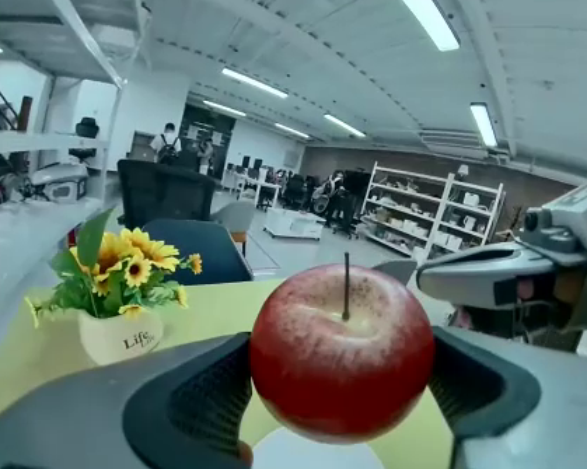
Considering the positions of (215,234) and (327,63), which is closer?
(215,234)

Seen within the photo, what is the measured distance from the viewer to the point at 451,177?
3.223 metres

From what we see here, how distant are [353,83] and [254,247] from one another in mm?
2938

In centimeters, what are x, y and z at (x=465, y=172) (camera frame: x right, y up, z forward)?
(314.7, 116.6, 303.4)

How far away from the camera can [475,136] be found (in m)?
2.708

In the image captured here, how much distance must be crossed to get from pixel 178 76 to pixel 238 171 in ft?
9.016

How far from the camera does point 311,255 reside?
309.5 cm

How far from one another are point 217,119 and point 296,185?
3002 mm

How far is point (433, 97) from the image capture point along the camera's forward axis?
240.9cm

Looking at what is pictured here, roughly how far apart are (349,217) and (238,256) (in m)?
4.241

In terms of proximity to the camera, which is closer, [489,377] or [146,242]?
[489,377]

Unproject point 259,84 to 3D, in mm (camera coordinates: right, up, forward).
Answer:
(-654, 2532, 3197)

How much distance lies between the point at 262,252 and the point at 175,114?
4241 millimetres

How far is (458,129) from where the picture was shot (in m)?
2.951

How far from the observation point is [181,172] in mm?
913

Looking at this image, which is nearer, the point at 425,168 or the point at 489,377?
the point at 489,377

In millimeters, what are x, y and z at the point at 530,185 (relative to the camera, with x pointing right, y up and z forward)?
(4118, 881, 2280)

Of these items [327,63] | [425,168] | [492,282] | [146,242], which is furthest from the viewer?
[425,168]

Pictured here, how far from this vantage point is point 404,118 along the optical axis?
3.383 m

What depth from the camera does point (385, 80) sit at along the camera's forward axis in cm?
253.0

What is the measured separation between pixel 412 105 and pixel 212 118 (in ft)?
16.580

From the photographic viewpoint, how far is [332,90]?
11.263 ft

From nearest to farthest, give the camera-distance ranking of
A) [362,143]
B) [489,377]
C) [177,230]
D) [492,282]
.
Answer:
[489,377]
[492,282]
[177,230]
[362,143]
